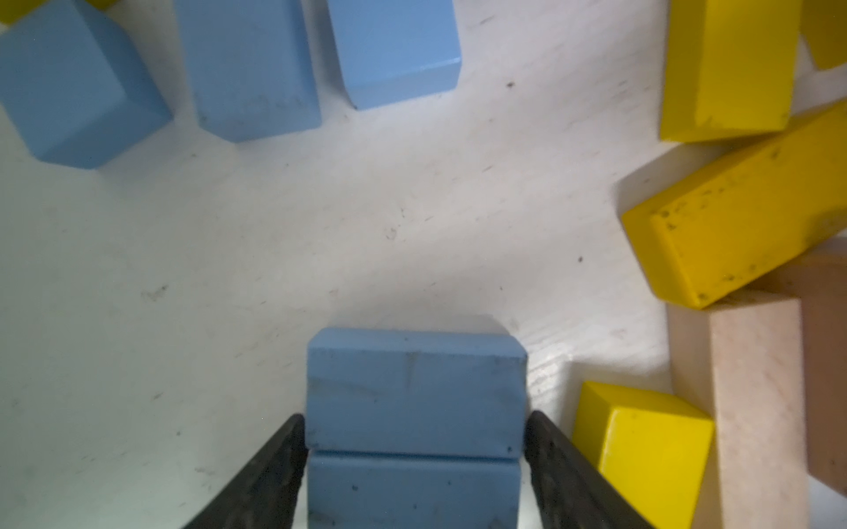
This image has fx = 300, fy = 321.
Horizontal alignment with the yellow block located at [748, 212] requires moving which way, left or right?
right
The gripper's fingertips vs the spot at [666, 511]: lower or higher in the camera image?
higher
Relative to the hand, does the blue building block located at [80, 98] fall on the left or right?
left
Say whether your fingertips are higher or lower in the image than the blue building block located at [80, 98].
lower
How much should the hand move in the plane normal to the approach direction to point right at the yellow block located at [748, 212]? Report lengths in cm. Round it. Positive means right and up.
[9, 6]
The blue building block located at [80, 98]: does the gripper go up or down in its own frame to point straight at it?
up
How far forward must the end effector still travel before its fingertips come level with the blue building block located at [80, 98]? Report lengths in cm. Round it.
2
